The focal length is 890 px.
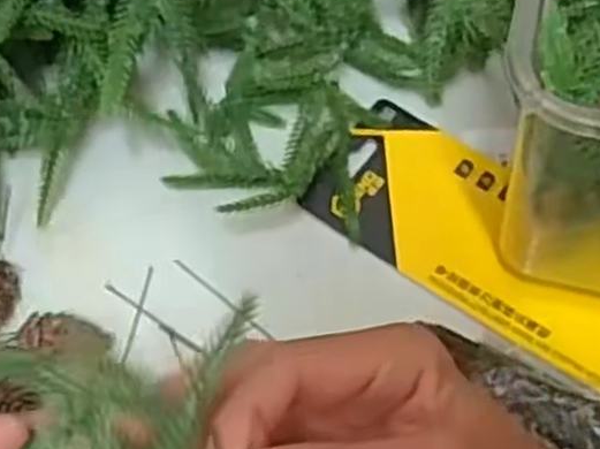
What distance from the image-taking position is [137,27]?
393 millimetres

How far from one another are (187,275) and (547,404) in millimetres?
164

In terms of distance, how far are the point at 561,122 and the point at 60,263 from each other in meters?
0.238

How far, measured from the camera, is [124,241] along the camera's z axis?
0.413 metres

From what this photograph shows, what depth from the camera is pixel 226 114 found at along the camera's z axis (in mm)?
435

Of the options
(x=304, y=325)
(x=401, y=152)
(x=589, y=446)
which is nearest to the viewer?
(x=589, y=446)

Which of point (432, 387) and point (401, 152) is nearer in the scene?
point (432, 387)

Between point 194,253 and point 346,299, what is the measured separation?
0.073 metres

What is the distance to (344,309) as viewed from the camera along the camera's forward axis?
0.395m

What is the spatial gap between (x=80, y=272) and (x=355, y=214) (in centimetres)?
12.9

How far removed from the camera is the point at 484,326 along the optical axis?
38.6 centimetres

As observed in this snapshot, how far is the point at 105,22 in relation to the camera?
39.4cm

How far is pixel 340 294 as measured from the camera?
398mm

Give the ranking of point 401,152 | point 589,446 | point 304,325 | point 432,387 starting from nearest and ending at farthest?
point 432,387
point 589,446
point 304,325
point 401,152

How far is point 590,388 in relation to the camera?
0.368 m

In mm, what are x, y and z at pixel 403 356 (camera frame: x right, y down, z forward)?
(31, 40, 268)

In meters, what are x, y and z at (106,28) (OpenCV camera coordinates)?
(-0.086, -0.087, 0.394)

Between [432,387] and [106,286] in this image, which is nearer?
[432,387]

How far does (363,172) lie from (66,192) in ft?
0.470

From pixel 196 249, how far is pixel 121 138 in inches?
2.92

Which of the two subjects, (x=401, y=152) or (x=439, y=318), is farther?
(x=401, y=152)

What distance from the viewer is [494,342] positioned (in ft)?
1.250

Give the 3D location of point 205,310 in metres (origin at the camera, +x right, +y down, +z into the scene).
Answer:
(-0.042, 0.038, 0.394)
